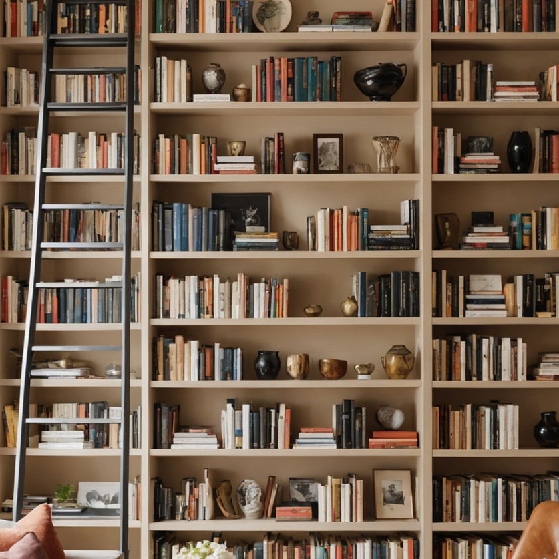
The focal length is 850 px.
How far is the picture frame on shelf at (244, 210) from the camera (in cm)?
425.4
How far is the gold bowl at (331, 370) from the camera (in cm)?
409.4
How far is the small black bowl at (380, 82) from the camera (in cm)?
409.8
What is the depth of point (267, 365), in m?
4.117
